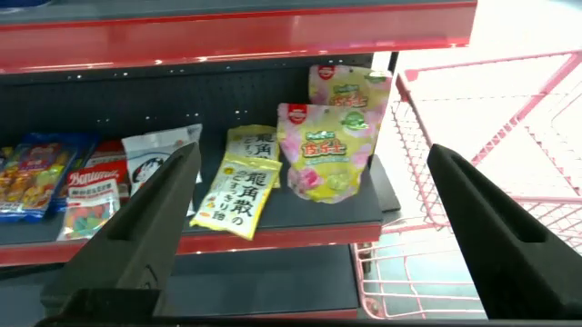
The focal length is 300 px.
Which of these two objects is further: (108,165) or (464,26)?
(108,165)

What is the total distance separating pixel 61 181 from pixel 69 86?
0.209 m

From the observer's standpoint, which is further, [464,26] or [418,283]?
[418,283]

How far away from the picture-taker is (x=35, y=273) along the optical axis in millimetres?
940

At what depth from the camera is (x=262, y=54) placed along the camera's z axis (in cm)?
28.1

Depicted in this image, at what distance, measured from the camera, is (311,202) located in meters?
0.627

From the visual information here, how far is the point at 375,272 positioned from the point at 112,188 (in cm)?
78.4

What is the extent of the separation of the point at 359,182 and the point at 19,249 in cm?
69.2

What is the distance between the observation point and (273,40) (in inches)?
11.00

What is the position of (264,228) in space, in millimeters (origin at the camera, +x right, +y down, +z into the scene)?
(-50, 125, 589)

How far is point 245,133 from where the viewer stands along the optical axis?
73.5 centimetres

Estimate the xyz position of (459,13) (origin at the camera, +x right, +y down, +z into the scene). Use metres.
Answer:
(0.159, -0.142, 0.279)

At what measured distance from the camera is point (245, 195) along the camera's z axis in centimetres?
60.8

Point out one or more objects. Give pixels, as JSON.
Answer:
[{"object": "pink wire cart", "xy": [509, 118]}]

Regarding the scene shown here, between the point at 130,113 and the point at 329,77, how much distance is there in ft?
1.568

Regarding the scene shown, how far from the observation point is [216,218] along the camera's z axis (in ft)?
1.895

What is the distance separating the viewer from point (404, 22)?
0.280m

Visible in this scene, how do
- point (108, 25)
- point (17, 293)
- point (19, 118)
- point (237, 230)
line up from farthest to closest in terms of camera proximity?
point (17, 293) > point (19, 118) > point (237, 230) > point (108, 25)
